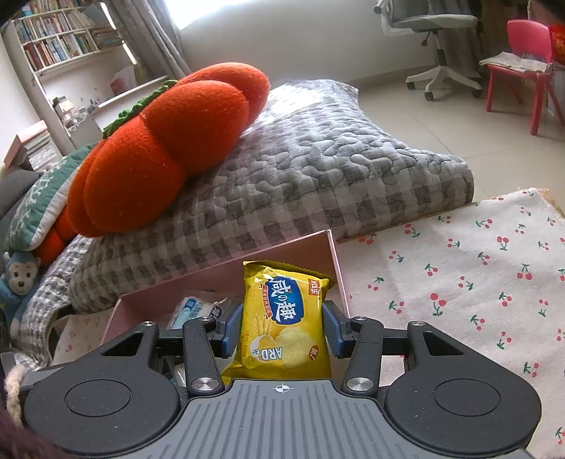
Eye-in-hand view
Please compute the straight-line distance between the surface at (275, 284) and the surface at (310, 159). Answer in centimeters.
Approx. 16.1 cm
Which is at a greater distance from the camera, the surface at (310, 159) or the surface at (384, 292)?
The surface at (310, 159)
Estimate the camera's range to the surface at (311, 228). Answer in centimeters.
Approx. 25.5 cm
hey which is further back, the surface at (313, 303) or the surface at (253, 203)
The surface at (253, 203)
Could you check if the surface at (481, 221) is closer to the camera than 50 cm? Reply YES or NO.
YES
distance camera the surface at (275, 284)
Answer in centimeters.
Approx. 14.2 cm
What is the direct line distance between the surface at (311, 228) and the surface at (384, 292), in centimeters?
Approx. 9.6 cm
